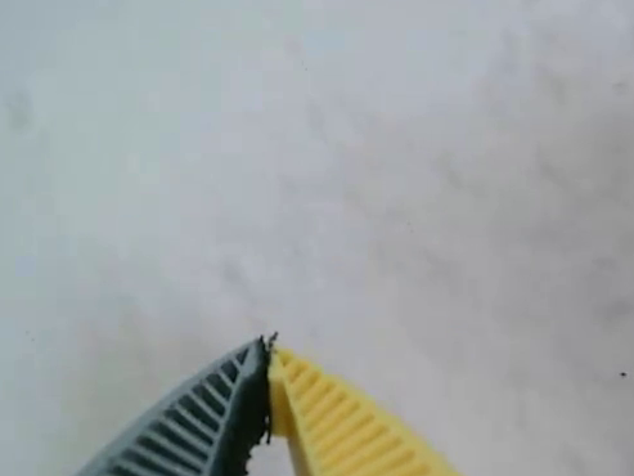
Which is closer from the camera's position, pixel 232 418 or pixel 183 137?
pixel 232 418

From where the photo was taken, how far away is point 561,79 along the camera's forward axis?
18.6cm

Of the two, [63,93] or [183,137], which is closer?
[183,137]

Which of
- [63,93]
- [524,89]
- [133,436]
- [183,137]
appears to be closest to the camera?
[133,436]

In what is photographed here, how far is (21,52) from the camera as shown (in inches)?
11.20

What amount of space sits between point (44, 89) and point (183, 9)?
0.249 feet

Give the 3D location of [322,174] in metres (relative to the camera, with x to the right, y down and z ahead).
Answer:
(0.002, -0.022, 0.204)

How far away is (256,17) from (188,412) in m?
0.181

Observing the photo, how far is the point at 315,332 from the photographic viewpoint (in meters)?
0.186

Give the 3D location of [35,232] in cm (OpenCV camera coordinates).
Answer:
(-11.8, -0.2, 24.2)

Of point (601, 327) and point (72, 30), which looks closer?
point (601, 327)

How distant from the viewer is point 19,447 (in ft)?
0.688

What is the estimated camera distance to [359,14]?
0.726 feet

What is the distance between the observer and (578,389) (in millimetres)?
156

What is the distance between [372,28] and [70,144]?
137mm

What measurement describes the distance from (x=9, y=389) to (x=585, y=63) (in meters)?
0.233

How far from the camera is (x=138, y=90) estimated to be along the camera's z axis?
249mm

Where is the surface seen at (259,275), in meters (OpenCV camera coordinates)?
(-0.020, 0.013, 0.200)

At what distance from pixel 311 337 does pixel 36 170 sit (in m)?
0.152

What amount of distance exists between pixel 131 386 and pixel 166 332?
0.022 m

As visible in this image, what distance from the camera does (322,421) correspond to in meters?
0.104

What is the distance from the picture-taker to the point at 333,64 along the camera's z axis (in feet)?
0.715

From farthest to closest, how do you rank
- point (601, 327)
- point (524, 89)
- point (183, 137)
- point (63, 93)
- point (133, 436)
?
point (63, 93) → point (183, 137) → point (524, 89) → point (601, 327) → point (133, 436)
